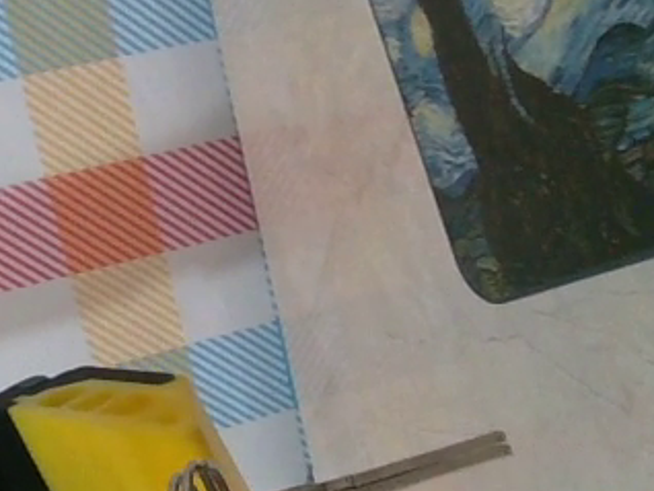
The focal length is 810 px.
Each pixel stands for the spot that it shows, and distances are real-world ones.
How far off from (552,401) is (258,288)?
0.440 m

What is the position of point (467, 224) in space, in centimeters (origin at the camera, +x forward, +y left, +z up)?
(20.1, -3.3, 0.5)

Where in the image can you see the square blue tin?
(593, 5)

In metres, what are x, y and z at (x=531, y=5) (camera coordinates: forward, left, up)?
(0.160, -0.038, 0.045)

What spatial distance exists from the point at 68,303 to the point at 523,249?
1.870 ft

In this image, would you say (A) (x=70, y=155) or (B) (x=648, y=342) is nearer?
(B) (x=648, y=342)

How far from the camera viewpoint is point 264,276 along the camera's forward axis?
0.746 m

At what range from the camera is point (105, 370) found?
0.609ft

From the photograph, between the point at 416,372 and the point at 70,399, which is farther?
the point at 416,372

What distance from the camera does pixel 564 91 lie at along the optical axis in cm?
15.7

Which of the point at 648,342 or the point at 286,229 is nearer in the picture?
the point at 648,342

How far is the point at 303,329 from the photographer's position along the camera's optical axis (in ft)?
2.067

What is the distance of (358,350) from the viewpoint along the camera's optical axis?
0.524 metres

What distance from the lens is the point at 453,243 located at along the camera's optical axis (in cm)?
21.0

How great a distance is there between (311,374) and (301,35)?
0.270 metres

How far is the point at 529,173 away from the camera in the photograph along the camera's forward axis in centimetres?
17.3

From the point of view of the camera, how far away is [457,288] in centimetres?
38.1

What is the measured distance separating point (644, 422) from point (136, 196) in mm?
507
